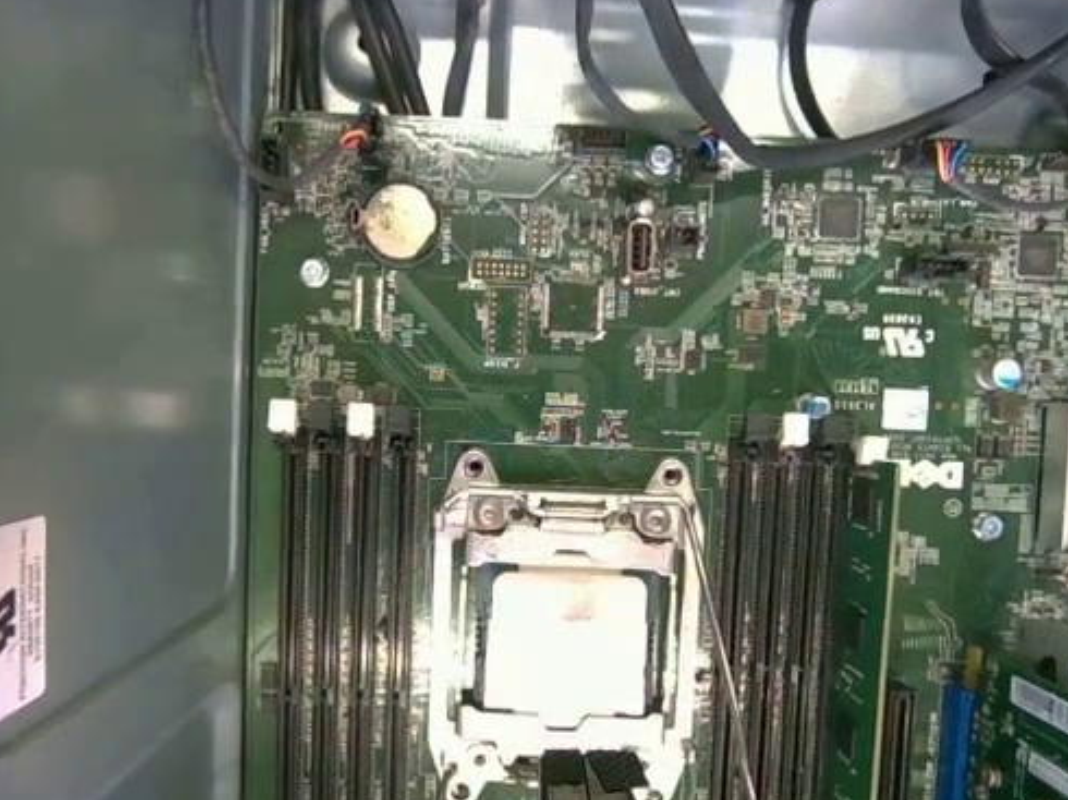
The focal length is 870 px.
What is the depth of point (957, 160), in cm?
22.6
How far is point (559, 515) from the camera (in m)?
0.24
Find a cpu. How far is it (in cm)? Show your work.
Position in the image: (572, 644)
Edge pixels: (485, 642), (648, 652)
Size in the image = √((648 - 485)² + (652 - 642)²) = 163 px
Actual size ≈ 4.6 cm
Depth = focal length · actual size / size in the image = 870 · 4.6 / 163 = 24.6 cm
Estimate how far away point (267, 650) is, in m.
0.25
